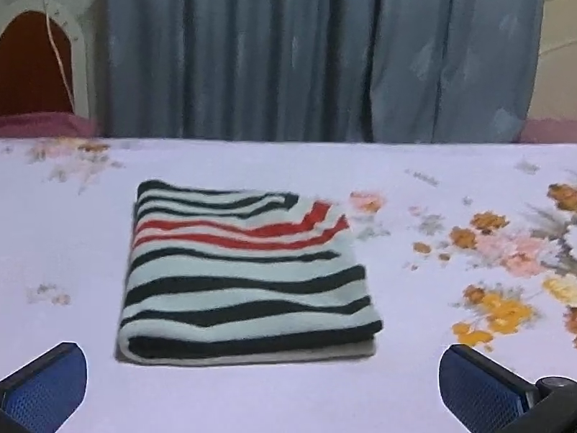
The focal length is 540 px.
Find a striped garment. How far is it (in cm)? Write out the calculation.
Location: (234, 278)
Edge pixels: (129, 270), (367, 291)
Size in the image = sqrt((367 - 129)**2 + (291 - 270)**2) = 239 px
True size ~ 22.1 cm
Distance from the camera = focal length * true size / size in the image = 540 * 22.1 / 239 = 49.9 cm
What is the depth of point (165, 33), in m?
1.744
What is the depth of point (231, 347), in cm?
43.9
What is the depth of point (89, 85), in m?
1.831
